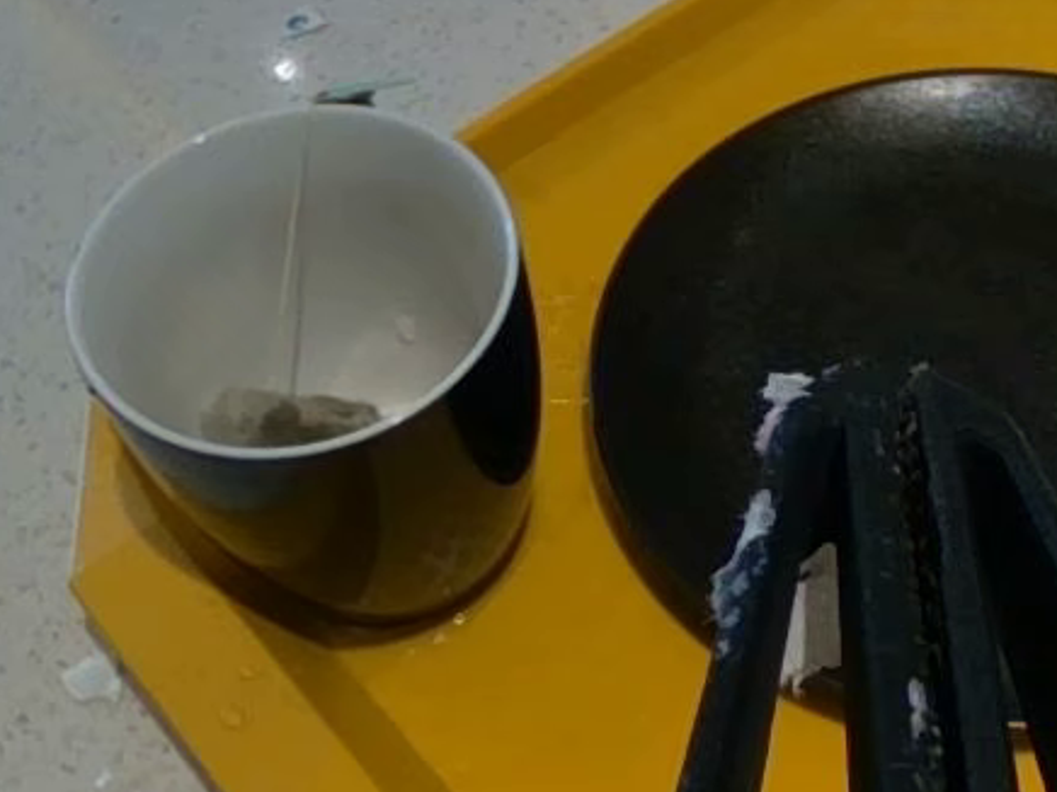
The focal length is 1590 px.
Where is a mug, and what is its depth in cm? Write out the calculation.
Position in the image: (309, 349)
Edges: (268, 113), (348, 613)
Span in the image = √((348 - 268)² + (613 - 113)²) = 506 px
True span ≈ 10.8 cm
Distance from the camera = focal length × true span / span in the image = 1590 × 10.8 / 506 = 33.9 cm
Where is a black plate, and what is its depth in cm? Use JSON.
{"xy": [997, 328], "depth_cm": 41.5}
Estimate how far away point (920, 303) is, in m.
0.420
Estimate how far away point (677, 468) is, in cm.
38.6
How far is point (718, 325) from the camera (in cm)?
41.3
